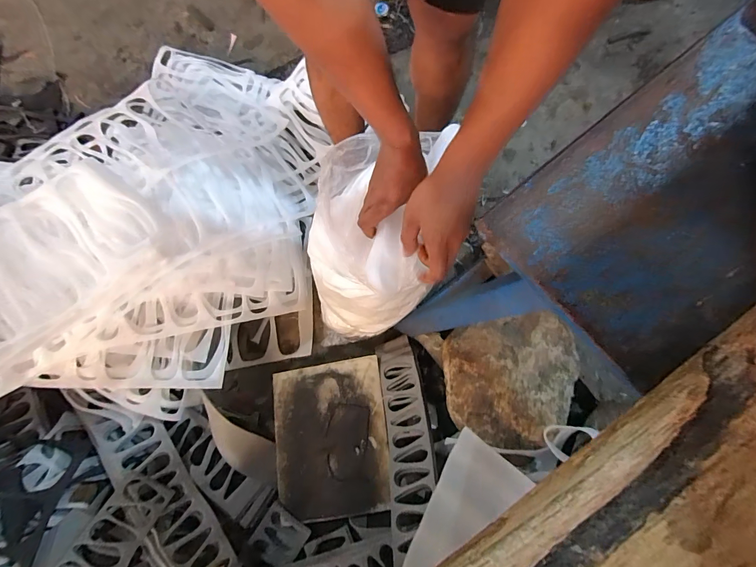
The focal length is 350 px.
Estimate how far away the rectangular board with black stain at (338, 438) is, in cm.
79.0
